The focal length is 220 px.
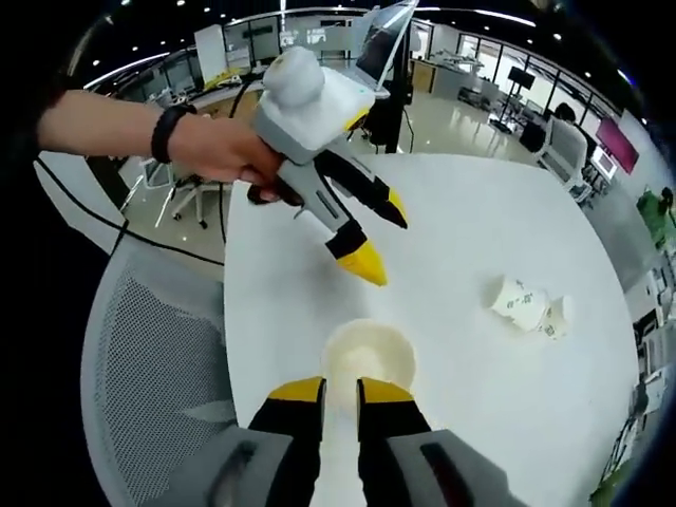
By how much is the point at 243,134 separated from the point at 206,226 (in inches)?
63.73

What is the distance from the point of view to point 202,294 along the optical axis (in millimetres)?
273

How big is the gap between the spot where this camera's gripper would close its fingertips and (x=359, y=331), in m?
0.045

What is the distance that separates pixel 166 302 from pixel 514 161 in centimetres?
348.4

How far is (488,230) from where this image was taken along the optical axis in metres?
0.355

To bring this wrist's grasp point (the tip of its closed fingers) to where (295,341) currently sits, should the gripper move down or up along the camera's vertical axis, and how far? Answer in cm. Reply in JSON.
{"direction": "down", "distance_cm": 3.1}

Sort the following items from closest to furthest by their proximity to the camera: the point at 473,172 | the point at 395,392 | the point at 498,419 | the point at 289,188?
the point at 395,392 → the point at 289,188 → the point at 498,419 → the point at 473,172

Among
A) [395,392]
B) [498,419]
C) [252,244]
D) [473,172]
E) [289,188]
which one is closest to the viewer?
[395,392]

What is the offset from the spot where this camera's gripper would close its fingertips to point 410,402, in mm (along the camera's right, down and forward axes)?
(19, 0, -50)

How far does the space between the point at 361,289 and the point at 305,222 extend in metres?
0.148

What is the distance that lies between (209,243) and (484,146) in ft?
10.581

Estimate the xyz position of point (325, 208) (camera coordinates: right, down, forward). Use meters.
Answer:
(-0.010, -0.047, 0.162)

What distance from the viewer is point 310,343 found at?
0.258 meters

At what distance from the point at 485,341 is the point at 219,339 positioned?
38.0 cm

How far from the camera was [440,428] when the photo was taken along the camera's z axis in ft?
0.654

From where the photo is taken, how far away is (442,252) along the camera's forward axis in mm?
325

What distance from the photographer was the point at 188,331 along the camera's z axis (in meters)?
0.235

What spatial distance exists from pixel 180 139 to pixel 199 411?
31.6cm

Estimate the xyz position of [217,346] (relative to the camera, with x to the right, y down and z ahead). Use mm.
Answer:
(-173, 108, 269)

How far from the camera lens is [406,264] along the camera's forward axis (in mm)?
314

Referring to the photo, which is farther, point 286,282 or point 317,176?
point 286,282

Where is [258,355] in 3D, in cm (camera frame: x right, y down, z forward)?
(-10.0, 10.5, 24.9)

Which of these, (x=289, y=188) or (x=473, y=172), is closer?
(x=289, y=188)

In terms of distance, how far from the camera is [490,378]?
0.739 feet

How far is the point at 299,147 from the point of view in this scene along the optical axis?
0.430ft

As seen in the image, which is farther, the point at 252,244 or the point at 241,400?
the point at 252,244

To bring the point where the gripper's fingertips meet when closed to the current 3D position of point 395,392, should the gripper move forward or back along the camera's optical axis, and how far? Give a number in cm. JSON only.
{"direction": "back", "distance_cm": 3.9}
